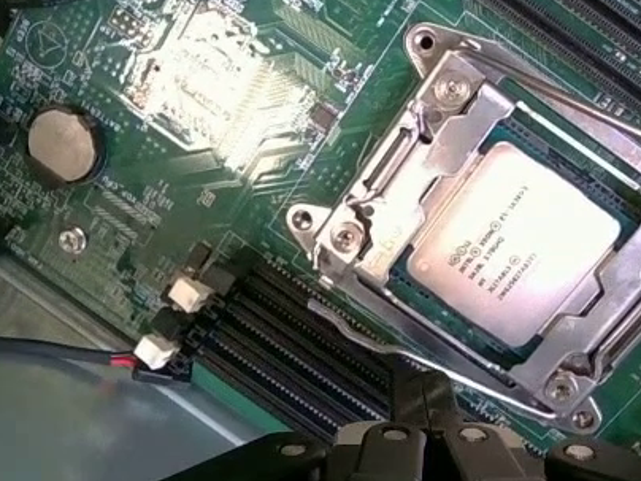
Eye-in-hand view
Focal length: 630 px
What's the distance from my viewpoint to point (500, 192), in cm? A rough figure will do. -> around 15 centimeters
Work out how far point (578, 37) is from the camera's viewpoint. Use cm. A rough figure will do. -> around 14 centimeters
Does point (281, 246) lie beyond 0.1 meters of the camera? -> yes
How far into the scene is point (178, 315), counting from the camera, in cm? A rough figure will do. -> around 17 centimeters
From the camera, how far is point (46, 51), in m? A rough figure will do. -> around 0.17 meters
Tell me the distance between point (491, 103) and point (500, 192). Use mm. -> around 21 millimeters
